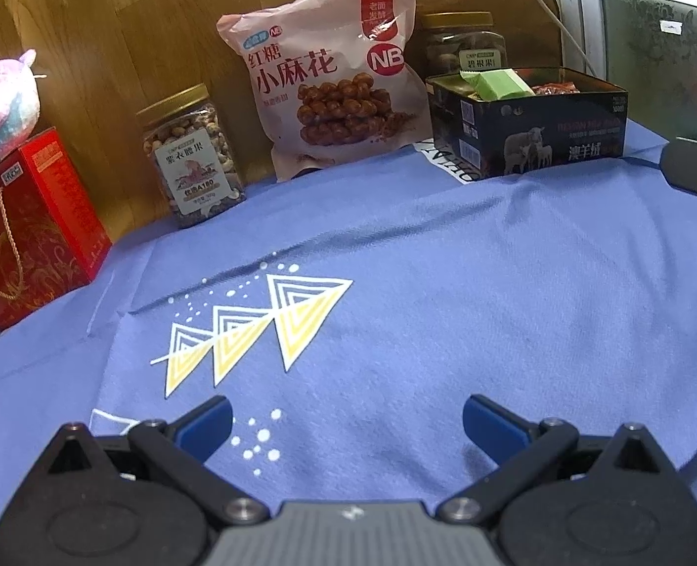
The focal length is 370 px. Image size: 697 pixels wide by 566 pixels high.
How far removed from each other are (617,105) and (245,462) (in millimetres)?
448

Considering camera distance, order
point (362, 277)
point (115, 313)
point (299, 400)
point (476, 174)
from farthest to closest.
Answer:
point (476, 174) > point (115, 313) > point (362, 277) > point (299, 400)

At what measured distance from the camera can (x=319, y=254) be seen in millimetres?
279

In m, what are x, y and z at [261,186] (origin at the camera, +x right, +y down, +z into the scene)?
(-0.112, -0.127, 0.460)

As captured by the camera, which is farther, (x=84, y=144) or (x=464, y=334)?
(x=84, y=144)

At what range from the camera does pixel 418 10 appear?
391 millimetres

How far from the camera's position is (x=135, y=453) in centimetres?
7.6

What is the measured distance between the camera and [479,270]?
22.6cm

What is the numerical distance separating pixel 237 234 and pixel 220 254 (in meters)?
0.033

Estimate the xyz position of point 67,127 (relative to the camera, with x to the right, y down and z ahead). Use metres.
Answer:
(-0.382, -0.223, 0.362)

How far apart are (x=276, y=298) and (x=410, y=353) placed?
0.105 m

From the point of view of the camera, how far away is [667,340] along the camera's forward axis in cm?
15.0

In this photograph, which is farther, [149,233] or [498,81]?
[149,233]

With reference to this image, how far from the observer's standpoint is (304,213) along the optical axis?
344 mm

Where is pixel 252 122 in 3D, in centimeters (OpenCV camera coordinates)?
(-12.7, -21.5, 44.8)

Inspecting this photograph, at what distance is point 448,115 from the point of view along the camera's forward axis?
0.331 metres

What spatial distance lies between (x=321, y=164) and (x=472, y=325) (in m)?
0.308

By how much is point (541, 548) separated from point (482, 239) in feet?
0.750

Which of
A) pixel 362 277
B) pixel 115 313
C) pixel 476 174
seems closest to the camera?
pixel 362 277

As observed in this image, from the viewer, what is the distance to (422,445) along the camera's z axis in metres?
0.149

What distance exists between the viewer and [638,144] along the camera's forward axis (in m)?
0.327

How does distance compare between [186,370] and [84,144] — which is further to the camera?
[84,144]

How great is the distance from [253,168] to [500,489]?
1.595ft
